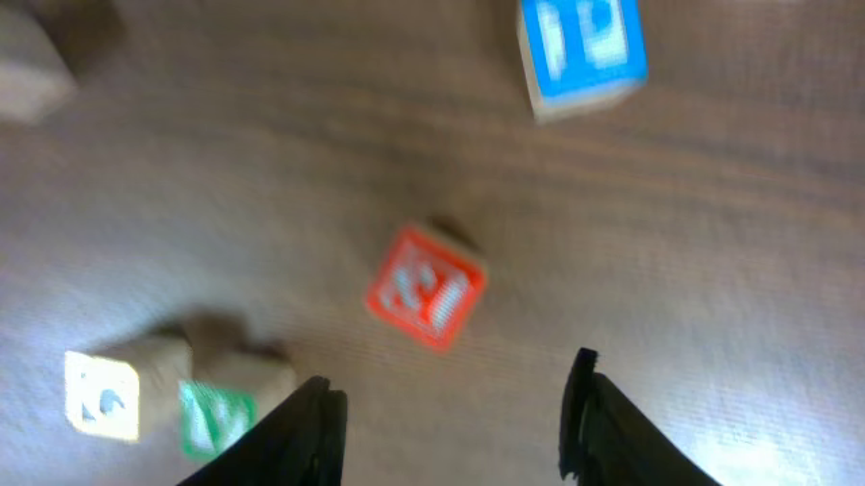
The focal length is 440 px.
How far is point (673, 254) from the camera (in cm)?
15.7
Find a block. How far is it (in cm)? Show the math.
Location: (581, 34)
Endpoints: (523, 63), (643, 41)
Size in the image = sqrt((643 - 523)**2 + (63 - 41)**2) = 122 px
Physical size ~ 3.3 cm
Distance from the camera = focal length * physical size / size in the image = 440 * 3.3 / 122 = 11.9 cm
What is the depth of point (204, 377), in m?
0.17
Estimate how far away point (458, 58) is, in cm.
16.1
